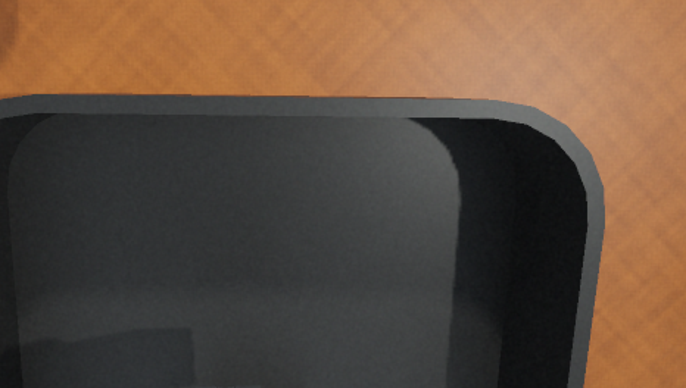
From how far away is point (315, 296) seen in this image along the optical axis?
0.187 m

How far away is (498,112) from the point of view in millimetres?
142

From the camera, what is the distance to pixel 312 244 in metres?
0.184

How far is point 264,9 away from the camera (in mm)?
171

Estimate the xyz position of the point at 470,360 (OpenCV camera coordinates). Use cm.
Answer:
(4.3, 5.8, 20.0)

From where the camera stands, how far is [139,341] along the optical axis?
181mm

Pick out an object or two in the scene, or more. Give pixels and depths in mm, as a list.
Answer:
- tray (270, 281): 184 mm

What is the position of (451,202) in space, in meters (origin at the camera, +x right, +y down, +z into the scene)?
(0.035, 0.003, 0.188)

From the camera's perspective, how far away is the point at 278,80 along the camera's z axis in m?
0.175

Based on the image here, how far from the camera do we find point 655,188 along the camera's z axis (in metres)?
0.201

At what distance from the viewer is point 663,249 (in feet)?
0.674
